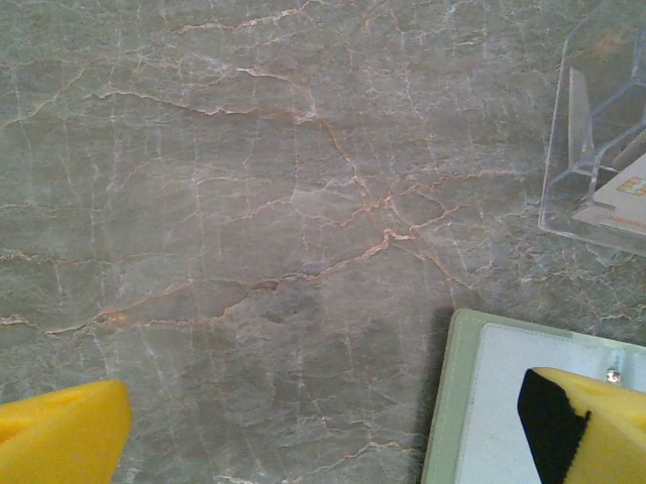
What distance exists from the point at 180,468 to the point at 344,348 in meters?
0.083

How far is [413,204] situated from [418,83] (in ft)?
0.197

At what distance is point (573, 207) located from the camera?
0.187 m

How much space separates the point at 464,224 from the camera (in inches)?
7.22

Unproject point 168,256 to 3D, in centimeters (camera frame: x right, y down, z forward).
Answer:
(-6.5, 0.6, 17.2)

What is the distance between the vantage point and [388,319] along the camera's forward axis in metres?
0.175

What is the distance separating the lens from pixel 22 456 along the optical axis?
0.063 metres

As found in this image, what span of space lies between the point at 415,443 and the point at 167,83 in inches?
7.69

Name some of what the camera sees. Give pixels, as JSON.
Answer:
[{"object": "clear stand", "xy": [606, 132]}]

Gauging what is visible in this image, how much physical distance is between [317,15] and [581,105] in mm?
138

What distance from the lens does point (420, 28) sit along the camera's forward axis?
19.5 centimetres

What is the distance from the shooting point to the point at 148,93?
0.593 feet

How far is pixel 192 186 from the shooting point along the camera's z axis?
0.177 metres

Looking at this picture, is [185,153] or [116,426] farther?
[185,153]

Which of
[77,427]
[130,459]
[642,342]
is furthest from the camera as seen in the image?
[642,342]

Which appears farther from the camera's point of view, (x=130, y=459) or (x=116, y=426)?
(x=130, y=459)

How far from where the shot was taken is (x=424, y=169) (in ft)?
0.609

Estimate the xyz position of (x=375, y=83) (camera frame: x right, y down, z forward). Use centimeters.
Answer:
(2.8, -7.7, 18.9)
